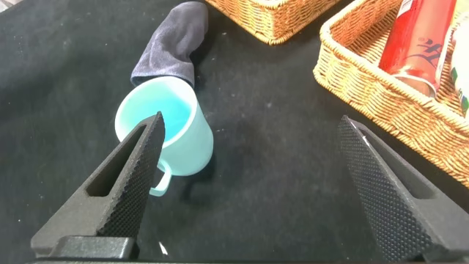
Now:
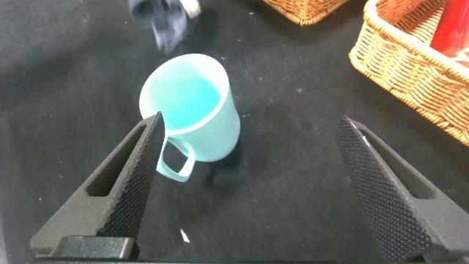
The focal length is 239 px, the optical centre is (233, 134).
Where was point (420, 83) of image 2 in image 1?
[372, 97]
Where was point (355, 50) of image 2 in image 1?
[317, 67]
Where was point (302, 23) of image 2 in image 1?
[270, 42]
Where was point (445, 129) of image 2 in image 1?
[397, 136]
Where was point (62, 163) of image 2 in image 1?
[42, 183]
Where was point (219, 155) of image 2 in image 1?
[194, 169]
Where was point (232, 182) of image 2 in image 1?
[208, 194]
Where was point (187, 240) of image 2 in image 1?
[166, 253]
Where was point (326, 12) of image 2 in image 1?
[292, 32]
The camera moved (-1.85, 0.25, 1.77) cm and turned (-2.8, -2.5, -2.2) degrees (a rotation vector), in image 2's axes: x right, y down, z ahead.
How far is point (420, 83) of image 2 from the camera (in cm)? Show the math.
Same point in image 1: (372, 97)
Lens distortion: small
Without the rotation = (372, 97) rotated by (2.8, 2.5, 2.2) degrees = (389, 90)
Parallax in x = 389 - 420 = -31 px
Pixels from centre = 389 - 233 = 156 px
Depth = (focal length * move right - pixels from centre * move ahead) / parallax = (239 * (-1.85) - 156 * 1.77) / (-31) = (-442.15 - 276.12) / (-31) = -718.27 / (-31) = 23.2 cm
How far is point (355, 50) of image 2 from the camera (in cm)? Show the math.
Same point in image 1: (317, 67)
Lens distortion: small
Without the rotation = (317, 67) rotated by (2.8, 2.5, 2.2) degrees = (333, 57)
Parallax in x = 333 - 355 = -22 px
Pixels from centre = 333 - 233 = 100 px
Depth = (focal length * move right - pixels from centre * move ahead) / parallax = (239 * (-1.85) - 100 * 1.77) / (-22) = (-442.15 - 177) / (-22) = -619.15 / (-22) = 28.1 cm
